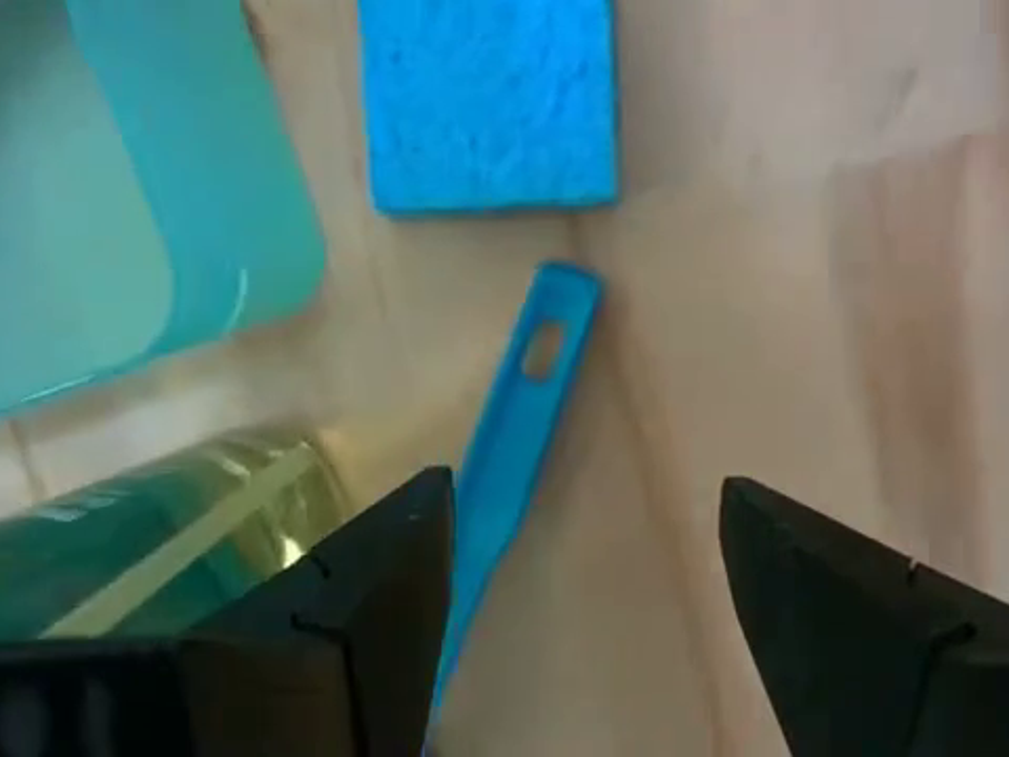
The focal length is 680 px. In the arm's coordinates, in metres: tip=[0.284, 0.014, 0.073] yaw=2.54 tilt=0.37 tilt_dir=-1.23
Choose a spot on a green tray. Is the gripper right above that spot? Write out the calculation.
Green tray: at (87, 234)
Going straight down, the gripper lands at: (657, 420)
Gap right in the picture: about -0.179 m
Gap up in the picture: about 0.054 m
Picture right, in the arm's axes = (cos(yaw), sin(yaw)) = (cos(2.54), sin(2.54)) = (-0.824, 0.566)
Picture up, in the arm's axes = (-sin(yaw), cos(yaw)) = (-0.566, -0.824)
Move = gap right * picture right + gap up * picture up = -0.179 * (-0.824, 0.566) + 0.054 * (-0.566, -0.824) = (0.117, -0.146) m
Goal = tip + move = (0.284, 0.014) + (0.117, -0.146) = (0.401, -0.132) m
Length of the move = sqrt(0.117^2 + (-0.146)^2) = 0.187 m
Lined up (within 0.02 m)? 0.187 >= 0.02, so no
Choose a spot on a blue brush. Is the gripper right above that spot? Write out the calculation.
Blue brush: at (516, 411)
Going straight down, the gripper lands at: (657, 420)
Gap right in the picture: about -0.037 m
Gap up in the picture: about 0.003 m
Picture right, in the arm's axes = (cos(yaw), sin(yaw)) = (cos(2.54), sin(2.54)) = (-0.824, 0.566)
Picture up, in the arm's axes = (-sin(yaw), cos(yaw)) = (-0.566, -0.824)
Move = gap right * picture right + gap up * picture up = -0.037 * (-0.824, 0.566) + 0.003 * (-0.566, -0.824) = (0.029, -0.023) m
Goal = tip + move = (0.284, 0.014) + (0.029, -0.023) = (0.313, -0.009) m
Length of the move = sqrt(0.029^2 + (-0.023)^2) = 0.037 m
Lined up (within 0.02 m)? 0.037 >= 0.02, so no
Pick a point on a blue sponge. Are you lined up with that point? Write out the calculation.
Blue sponge: at (488, 101)
Going straight down, the gripper lands at: (657, 420)
Gap right in the picture: about -0.039 m
Gap up in the picture: about 0.080 m
Picture right, in the arm's axes = (cos(yaw), sin(yaw)) = (cos(2.54), sin(2.54)) = (-0.824, 0.566)
Picture up, in the arm's axes = (-sin(yaw), cos(yaw)) = (-0.566, -0.824)
Move = gap right * picture right + gap up * picture up = -0.039 * (-0.824, 0.566) + 0.080 * (-0.566, -0.824) = (-0.013, -0.088) m
Goal = tip + move = (0.284, 0.014) + (-0.013, -0.088) = (0.271, -0.074) m
Length of the move = sqrt((-0.013)^2 + (-0.088)^2) = 0.089 m
Lined up (within 0.02 m)? 0.089 >= 0.02, so no
